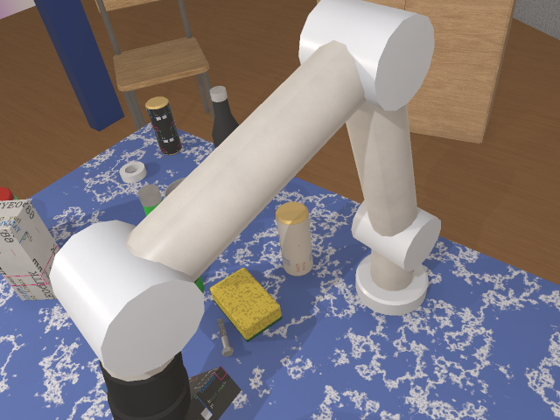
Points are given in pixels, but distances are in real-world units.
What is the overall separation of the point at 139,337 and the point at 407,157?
35.0 centimetres

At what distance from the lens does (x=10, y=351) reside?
30.07 inches

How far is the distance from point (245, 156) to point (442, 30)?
1947mm

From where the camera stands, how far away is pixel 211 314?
2.543 feet

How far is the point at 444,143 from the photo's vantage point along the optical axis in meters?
2.334

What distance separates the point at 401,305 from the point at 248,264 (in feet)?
0.923

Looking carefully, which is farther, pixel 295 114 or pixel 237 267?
pixel 237 267

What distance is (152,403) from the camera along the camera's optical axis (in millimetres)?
415

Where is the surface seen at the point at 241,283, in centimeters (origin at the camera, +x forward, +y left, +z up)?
(77.1, 6.3, -12.1)

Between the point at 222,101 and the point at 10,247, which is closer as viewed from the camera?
the point at 10,247

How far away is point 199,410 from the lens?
508mm

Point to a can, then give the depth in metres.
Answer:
(164, 125), 1.072 metres

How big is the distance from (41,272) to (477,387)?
0.703 metres

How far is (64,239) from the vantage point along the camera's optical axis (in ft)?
3.116

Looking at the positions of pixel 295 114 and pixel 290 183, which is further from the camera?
pixel 290 183

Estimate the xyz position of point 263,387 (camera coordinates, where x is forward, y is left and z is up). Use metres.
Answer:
(0.672, 0.023, -0.255)

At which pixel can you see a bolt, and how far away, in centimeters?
(224, 339), 72.3 centimeters

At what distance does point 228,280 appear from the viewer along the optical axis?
77.9 cm

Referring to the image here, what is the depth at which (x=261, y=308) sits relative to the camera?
0.730m
